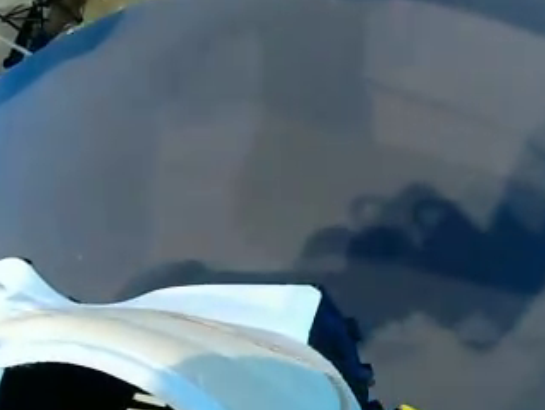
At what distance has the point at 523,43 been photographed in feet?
1.133

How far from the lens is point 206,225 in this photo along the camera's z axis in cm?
40.4

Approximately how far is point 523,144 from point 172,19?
1.639 ft

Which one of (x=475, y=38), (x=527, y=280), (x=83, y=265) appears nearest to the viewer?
(x=527, y=280)

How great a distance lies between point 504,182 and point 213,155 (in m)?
0.324

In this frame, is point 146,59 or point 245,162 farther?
point 146,59

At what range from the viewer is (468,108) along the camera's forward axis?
350 millimetres

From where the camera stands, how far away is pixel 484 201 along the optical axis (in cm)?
32.9

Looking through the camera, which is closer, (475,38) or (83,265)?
(475,38)

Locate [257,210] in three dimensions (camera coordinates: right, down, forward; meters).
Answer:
(-0.016, 0.005, 0.391)

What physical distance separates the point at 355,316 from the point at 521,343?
184 mm

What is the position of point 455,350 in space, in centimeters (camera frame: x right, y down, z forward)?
(18.1, 14.6, 31.1)

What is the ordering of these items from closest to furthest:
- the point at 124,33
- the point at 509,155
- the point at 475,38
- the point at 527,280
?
1. the point at 527,280
2. the point at 509,155
3. the point at 475,38
4. the point at 124,33

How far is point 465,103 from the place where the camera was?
352 millimetres

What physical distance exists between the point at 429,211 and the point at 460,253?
0.053 meters

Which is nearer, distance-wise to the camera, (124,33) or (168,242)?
(168,242)

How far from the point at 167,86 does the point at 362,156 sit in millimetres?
275

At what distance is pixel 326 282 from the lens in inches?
14.12

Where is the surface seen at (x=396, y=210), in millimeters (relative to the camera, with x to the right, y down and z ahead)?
(125, 4, 352)

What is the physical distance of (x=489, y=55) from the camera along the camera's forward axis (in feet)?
1.161

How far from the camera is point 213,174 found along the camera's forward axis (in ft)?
1.353

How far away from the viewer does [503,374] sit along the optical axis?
291mm

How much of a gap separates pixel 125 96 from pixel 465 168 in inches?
17.62
